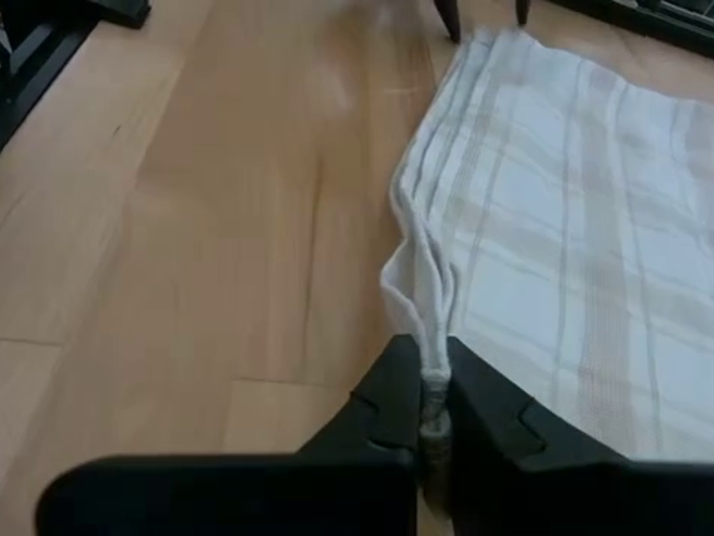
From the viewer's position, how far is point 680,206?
27.1 centimetres

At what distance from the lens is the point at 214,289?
0.17 m

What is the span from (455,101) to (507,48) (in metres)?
0.10

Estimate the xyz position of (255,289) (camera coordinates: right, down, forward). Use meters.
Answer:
(-0.035, 0.007, 0.169)

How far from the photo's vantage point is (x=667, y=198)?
272 mm

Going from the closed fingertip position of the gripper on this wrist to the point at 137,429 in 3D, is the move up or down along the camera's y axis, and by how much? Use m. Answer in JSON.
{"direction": "down", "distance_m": 0.024}

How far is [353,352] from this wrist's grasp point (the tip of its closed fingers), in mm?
58

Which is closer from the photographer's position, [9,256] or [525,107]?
[9,256]

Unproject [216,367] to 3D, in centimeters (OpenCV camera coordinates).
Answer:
(-4.2, 3.0, 14.8)

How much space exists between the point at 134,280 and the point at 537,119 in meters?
0.24

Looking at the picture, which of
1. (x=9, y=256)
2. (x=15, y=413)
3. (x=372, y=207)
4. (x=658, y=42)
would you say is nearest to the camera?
(x=15, y=413)

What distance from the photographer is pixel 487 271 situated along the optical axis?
197mm

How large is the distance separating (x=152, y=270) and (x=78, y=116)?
8.5cm

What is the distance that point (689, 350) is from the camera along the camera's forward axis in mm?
199

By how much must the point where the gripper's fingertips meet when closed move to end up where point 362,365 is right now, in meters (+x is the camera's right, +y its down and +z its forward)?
(-0.015, 0.013, 0.052)

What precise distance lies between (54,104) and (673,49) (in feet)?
1.77

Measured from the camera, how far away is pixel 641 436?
6.51 inches

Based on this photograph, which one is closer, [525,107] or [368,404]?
[368,404]

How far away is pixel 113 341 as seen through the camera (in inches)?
5.75

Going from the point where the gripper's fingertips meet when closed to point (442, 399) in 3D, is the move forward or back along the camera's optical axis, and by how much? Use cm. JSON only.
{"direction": "back", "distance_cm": 2.2}

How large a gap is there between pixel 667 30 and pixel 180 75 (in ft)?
1.60

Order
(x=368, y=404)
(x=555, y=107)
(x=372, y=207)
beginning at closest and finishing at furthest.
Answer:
1. (x=368, y=404)
2. (x=372, y=207)
3. (x=555, y=107)

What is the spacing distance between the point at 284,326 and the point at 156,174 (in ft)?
0.27

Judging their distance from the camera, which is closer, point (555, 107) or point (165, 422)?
point (165, 422)

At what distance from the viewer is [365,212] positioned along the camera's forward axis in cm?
20.8

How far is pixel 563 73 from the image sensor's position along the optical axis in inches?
13.12

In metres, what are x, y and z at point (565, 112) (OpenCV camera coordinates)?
(0.134, -0.100, 0.302)
